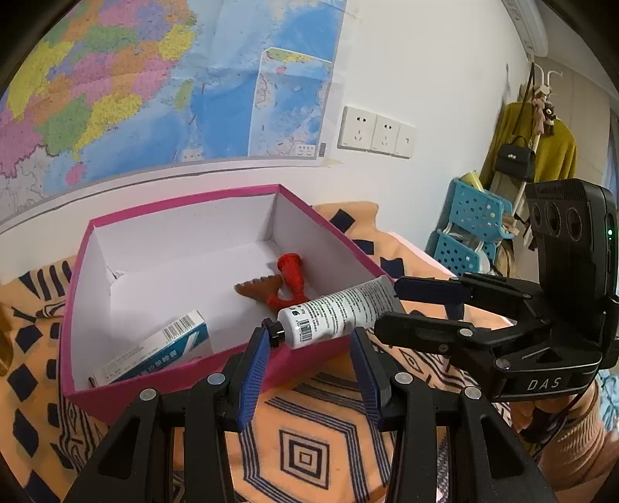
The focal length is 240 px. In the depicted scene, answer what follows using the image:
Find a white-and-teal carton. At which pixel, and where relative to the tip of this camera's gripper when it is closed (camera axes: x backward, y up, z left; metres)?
[155,348], offset (-0.026, -0.027, 0.125)

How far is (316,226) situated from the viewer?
0.988 feet

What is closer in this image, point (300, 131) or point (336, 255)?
point (336, 255)

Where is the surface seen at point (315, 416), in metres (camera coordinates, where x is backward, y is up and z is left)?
(-0.203, -0.140, -0.004)

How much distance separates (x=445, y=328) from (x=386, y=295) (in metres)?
0.065

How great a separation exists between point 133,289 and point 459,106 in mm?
940

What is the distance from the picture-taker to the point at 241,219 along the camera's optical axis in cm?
35.2

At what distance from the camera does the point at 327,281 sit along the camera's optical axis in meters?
0.306

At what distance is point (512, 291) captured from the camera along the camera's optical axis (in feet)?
0.424

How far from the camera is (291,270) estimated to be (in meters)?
0.325

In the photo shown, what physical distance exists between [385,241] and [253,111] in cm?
37.1

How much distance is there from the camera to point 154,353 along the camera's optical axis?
15.3 centimetres

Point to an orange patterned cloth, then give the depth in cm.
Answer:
(306, 457), 16.8 cm

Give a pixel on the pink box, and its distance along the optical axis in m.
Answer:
(163, 387), 0.118 m

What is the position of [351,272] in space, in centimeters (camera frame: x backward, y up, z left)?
(-26.6, 0.0, -4.5)

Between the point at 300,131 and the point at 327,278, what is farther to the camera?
the point at 300,131

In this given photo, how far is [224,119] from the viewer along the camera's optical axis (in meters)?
0.275

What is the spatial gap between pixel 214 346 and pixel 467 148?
0.990m

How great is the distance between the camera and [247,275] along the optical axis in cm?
33.4

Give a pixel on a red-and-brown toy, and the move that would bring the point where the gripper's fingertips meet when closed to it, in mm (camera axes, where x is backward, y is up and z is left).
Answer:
(290,275), offset (-190, 31, 27)

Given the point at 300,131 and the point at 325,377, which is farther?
the point at 300,131
